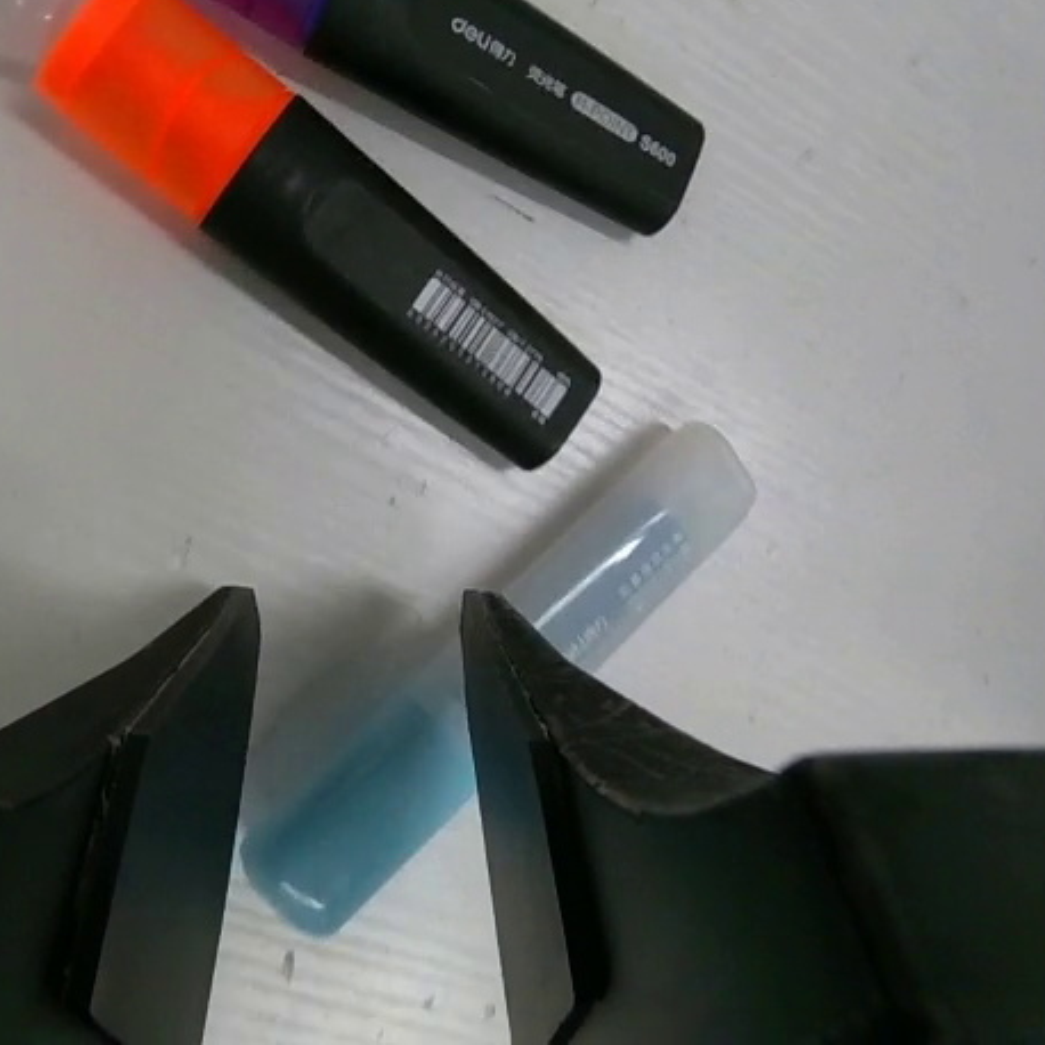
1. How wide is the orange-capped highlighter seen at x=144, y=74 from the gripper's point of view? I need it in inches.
It's about 1.0 in across.
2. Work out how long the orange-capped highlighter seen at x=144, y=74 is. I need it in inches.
That's around 4.0 in.
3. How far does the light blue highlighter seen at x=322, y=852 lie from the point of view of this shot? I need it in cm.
Roughly 15.0 cm.
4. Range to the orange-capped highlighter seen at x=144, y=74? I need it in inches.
Around 5.2 in.
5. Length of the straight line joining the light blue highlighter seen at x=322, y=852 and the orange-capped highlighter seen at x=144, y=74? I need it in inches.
Around 5.0 in, point to point.
